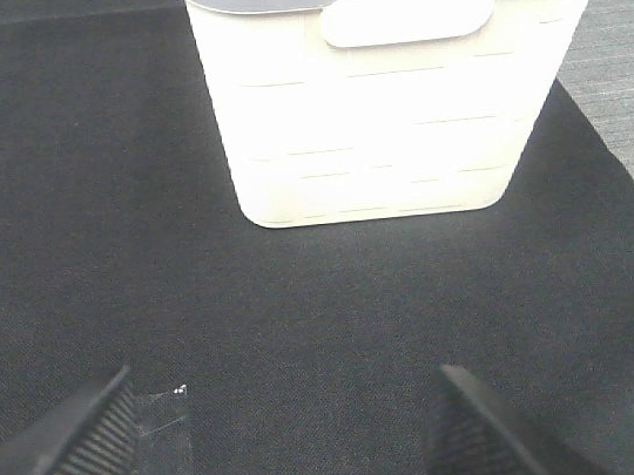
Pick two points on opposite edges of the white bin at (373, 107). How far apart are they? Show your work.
True span ≈ 21.0 cm
Opposite edges: (214, 112), (539, 112)
Span in the image = 539 − 214 = 325 px
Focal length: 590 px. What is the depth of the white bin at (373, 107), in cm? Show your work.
Depth = focal length × true span / span in the image = 590 × 21.0 / 325 = 38.1 cm
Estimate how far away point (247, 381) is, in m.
0.38
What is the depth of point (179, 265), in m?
0.45
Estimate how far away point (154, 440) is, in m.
0.36
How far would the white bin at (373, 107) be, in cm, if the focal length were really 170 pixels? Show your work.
Depth = focal length × true span / span in the image = 170 × 21.0 / 325 = 11.0 cm
